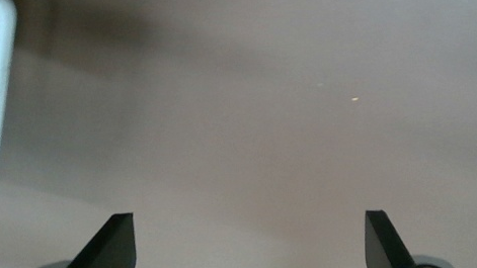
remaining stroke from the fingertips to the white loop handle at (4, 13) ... 6 inches.
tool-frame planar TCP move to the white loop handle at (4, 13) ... Left 8 inches, then up 4 inches.
